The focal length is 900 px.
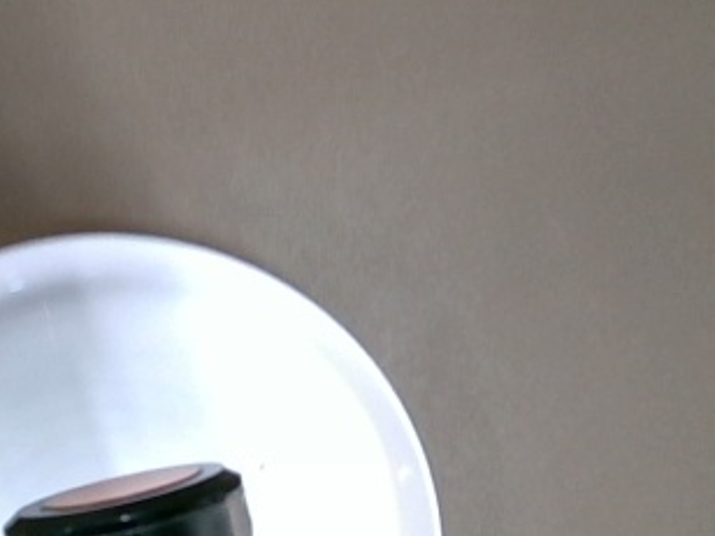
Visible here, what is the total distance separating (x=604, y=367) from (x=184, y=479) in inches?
7.29

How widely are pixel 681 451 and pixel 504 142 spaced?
0.110m

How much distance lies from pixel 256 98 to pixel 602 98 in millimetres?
104

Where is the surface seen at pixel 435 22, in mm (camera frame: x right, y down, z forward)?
(22, -71, 267)

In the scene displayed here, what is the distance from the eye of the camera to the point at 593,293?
0.281m

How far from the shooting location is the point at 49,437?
0.773 ft

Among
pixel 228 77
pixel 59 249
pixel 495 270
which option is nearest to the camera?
pixel 59 249

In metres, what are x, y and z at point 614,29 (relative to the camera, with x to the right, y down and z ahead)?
(0.075, -0.071, 0.280)

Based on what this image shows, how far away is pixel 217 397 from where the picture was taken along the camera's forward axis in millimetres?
247

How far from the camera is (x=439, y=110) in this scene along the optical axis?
26.8 centimetres

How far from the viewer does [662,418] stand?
0.945 ft

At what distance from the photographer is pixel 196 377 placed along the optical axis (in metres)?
0.246

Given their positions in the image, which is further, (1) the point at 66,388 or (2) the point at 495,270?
(2) the point at 495,270

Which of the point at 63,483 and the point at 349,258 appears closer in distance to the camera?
the point at 63,483

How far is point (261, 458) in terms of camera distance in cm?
25.1

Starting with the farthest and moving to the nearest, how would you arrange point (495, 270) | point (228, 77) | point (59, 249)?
point (495, 270)
point (228, 77)
point (59, 249)

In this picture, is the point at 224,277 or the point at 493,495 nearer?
the point at 224,277

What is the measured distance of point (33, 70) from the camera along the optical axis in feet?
0.786

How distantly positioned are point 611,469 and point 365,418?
82 millimetres

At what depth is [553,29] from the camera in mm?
275

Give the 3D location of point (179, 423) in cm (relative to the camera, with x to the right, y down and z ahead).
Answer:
(-5.0, 4.3, 24.5)

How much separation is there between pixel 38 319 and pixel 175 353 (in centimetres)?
3.8

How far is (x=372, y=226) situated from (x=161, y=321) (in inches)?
2.64
